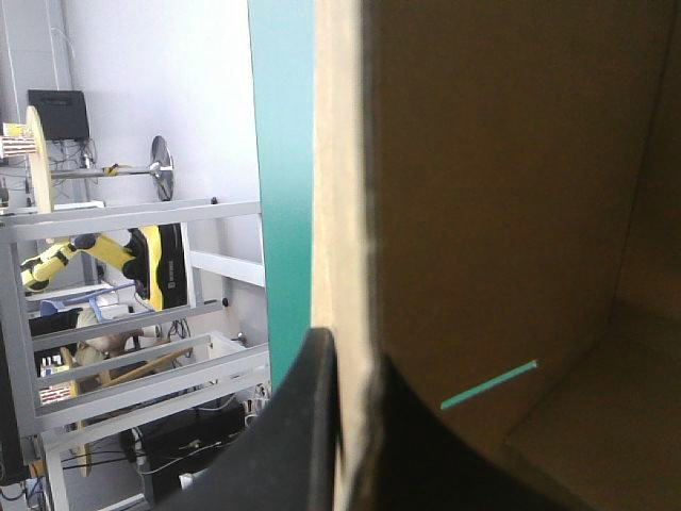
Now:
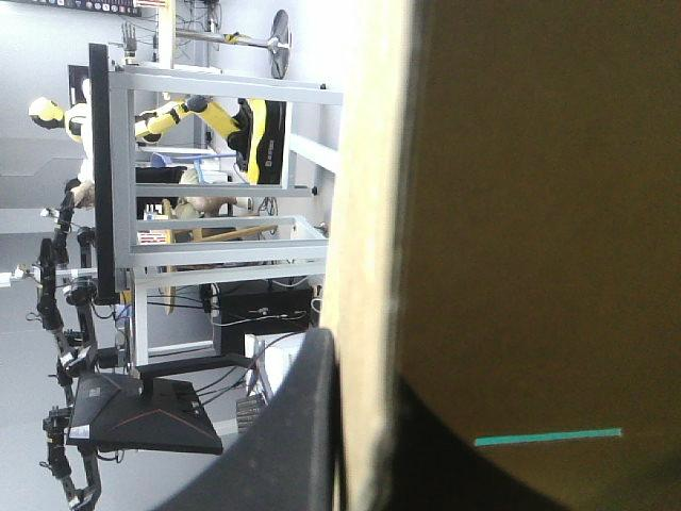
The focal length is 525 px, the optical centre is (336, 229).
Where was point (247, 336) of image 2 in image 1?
[183, 477]
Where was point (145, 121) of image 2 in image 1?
[29, 270]
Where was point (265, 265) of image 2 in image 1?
[187, 393]
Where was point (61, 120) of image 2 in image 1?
out of view
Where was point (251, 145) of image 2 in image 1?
[150, 270]
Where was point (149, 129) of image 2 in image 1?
[35, 277]
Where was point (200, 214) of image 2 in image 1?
[104, 355]
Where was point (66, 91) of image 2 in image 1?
out of view
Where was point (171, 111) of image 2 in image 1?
[57, 253]
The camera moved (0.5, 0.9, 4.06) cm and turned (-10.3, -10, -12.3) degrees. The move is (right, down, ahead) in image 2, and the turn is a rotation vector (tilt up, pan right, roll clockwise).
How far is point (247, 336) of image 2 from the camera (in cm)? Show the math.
Same point in image 1: (183, 477)
Lens distortion: small
Without the rotation = (183, 477) rotated by (10.3, 10, 12.3) degrees = (250, 338)
Parallax in x = 250 - 247 = 3 px, too small to triangulate
Estimated depth ≈ 185.1 cm
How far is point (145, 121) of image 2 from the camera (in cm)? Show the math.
Same point in image 1: (29, 270)
Lens distortion: small
Without the rotation = (29, 270) rotated by (10.3, 10, 12.3) degrees = (147, 124)
Parallax in y = 124 - 121 = 3 px, too small to triangulate
Estimated depth ≈ 346.0 cm
